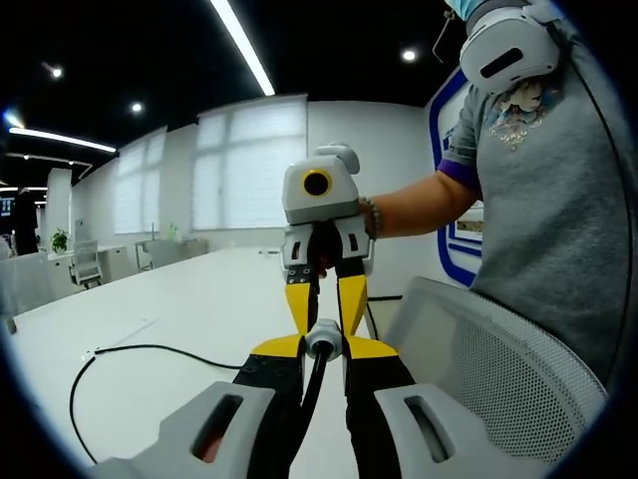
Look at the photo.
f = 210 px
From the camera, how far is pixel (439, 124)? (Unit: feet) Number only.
6

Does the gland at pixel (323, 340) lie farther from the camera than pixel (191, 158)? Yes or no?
no

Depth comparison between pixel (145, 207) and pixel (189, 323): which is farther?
pixel (145, 207)

